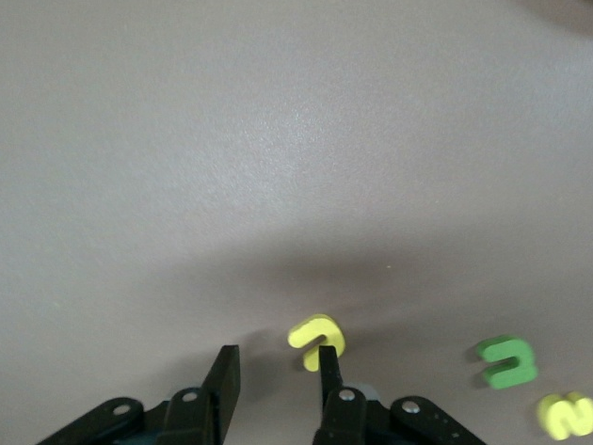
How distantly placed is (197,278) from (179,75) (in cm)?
10.2

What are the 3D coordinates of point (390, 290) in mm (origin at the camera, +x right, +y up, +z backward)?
(48, -35, -185)

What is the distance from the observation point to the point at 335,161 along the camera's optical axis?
0.183m

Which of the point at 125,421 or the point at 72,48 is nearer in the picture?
the point at 125,421

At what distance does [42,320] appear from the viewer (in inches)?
7.32

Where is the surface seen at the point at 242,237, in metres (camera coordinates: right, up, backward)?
(-0.027, -0.008, -0.184)

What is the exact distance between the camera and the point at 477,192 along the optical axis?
0.184 m

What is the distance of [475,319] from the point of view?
0.185 m

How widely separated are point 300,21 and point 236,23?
0.032 m

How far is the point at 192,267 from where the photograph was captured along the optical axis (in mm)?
185

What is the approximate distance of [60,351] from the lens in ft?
0.611

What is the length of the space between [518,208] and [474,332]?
0.067 meters

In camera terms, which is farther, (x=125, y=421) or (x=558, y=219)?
(x=558, y=219)

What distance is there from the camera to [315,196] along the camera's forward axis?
0.184m

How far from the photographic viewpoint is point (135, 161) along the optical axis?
0.603 ft

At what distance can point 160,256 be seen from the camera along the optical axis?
185 millimetres

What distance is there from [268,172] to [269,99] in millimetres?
37

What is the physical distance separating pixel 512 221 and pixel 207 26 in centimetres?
18.2

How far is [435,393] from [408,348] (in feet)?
0.093

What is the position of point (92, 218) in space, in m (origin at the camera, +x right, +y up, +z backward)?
(-0.103, 0.002, -0.184)
